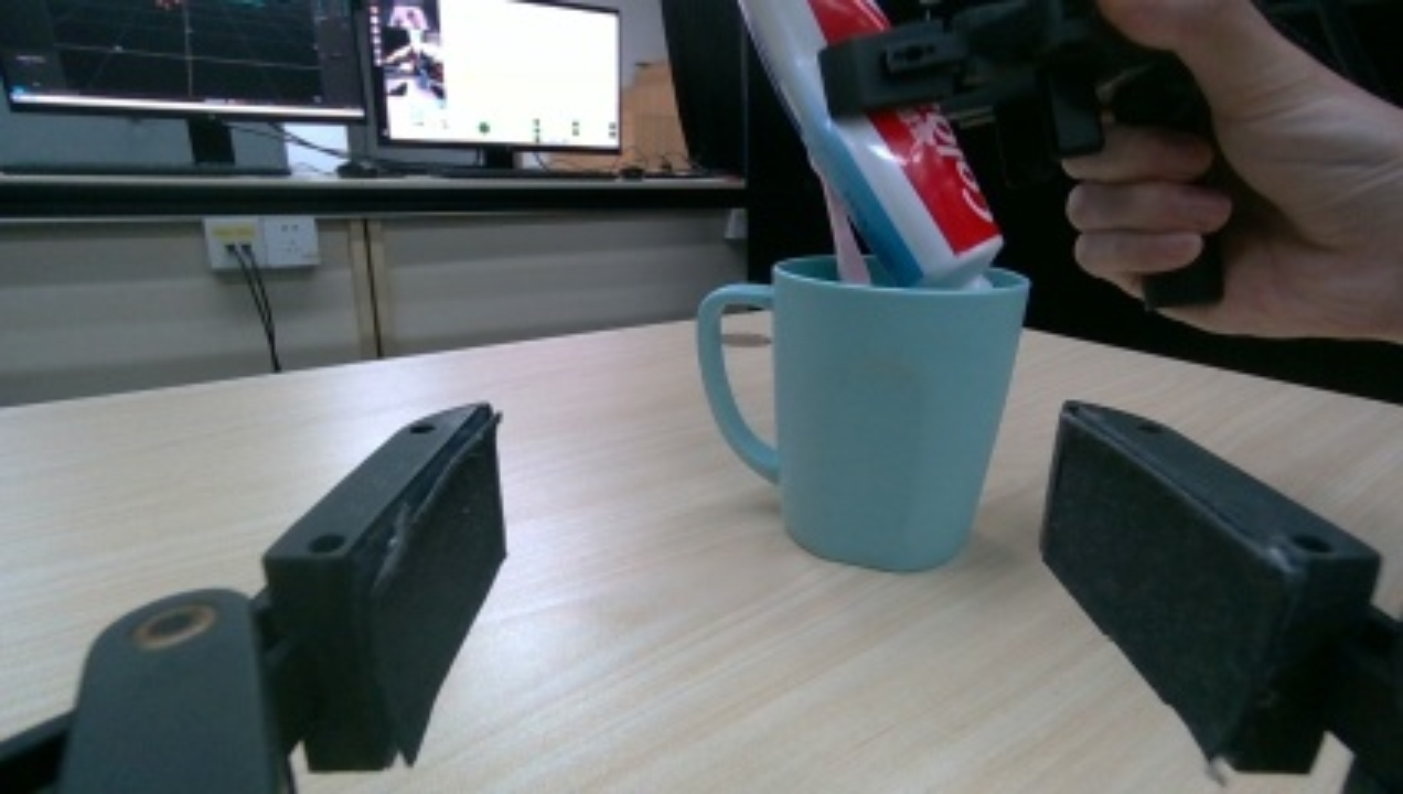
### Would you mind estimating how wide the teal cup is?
Somewhere near 108 mm.

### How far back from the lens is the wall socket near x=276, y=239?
I'd say 1272 mm.

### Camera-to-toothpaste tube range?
Depth: 232 mm.

